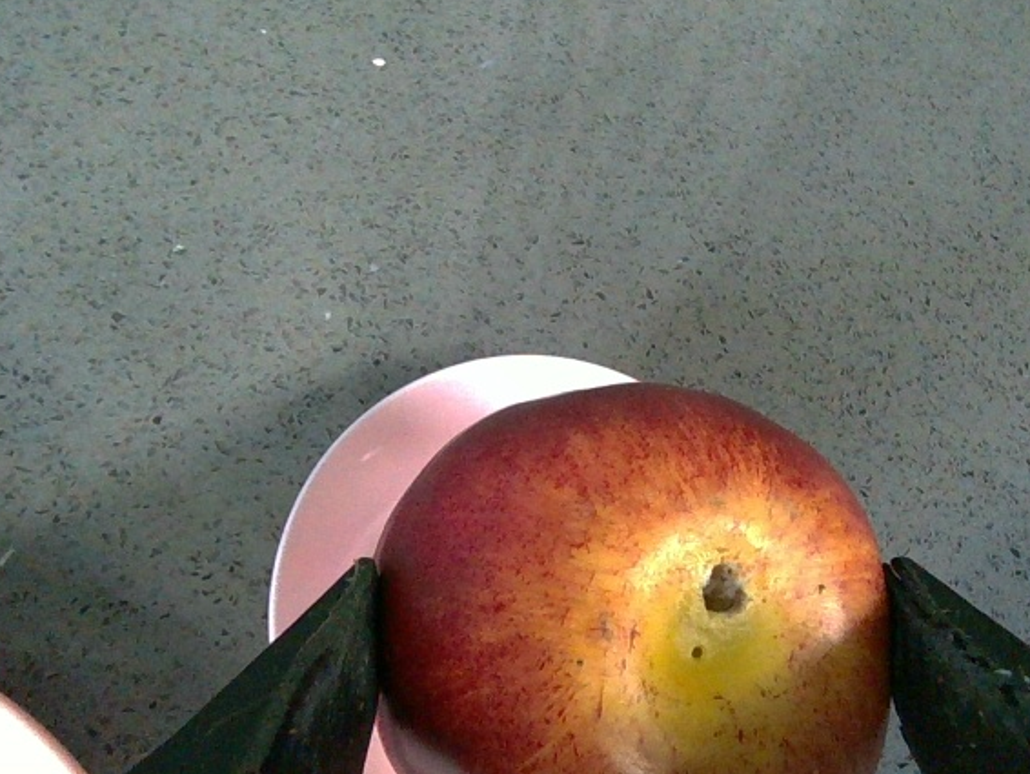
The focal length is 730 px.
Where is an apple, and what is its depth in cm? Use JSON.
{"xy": [637, 665], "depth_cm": 8.1}
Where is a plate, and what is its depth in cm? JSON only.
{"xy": [330, 525], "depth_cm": 16.1}
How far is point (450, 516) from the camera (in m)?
0.092
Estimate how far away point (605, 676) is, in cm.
8.0
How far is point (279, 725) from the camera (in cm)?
6.9
